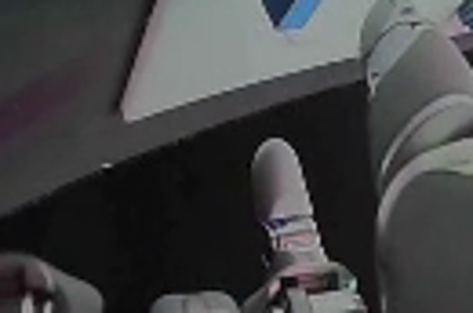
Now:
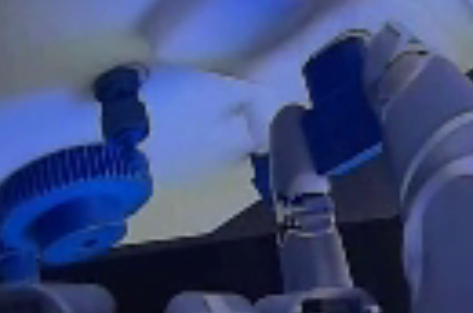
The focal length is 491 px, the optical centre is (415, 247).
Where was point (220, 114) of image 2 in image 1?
out of view
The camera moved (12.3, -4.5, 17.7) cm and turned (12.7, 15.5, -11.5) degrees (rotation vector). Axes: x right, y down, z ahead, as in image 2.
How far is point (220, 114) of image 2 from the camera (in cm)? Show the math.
Same point in image 1: out of view, so can't triangulate
Depth ~ 17.4 cm
